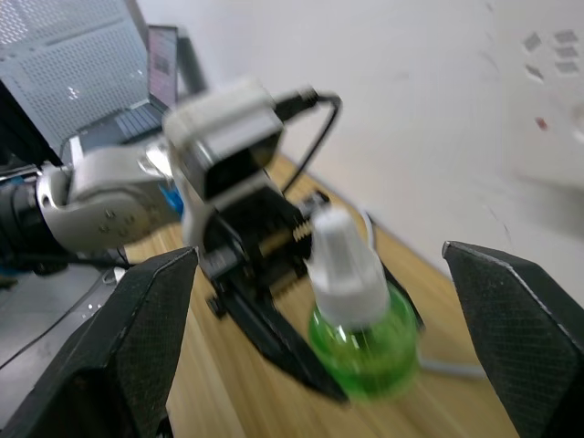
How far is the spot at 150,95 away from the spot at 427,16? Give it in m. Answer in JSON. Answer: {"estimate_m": 0.930}
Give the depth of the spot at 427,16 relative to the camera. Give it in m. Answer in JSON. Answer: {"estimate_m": 0.230}
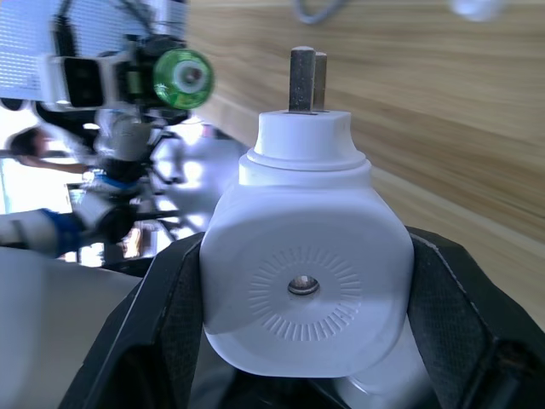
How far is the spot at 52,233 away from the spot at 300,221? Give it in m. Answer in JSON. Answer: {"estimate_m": 0.398}
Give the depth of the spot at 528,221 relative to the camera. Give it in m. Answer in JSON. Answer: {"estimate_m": 0.215}
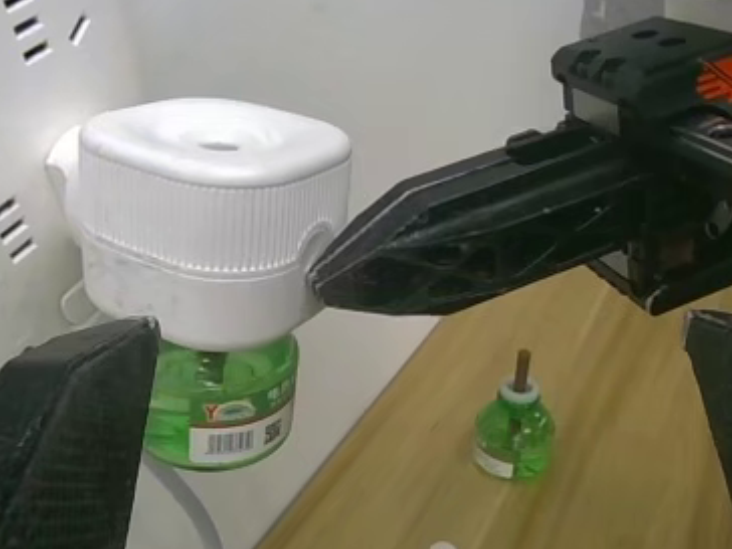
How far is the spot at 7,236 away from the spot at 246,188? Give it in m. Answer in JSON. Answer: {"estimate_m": 0.072}
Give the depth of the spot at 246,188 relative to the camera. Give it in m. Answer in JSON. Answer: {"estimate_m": 0.156}
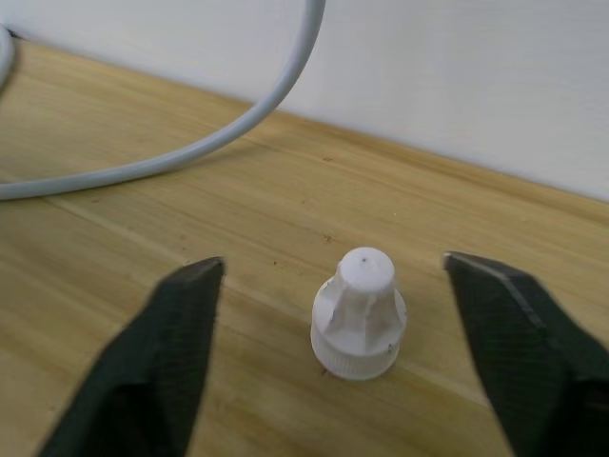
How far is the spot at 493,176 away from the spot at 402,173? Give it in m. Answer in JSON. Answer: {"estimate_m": 0.044}
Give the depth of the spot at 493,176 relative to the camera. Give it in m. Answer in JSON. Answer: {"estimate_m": 0.174}
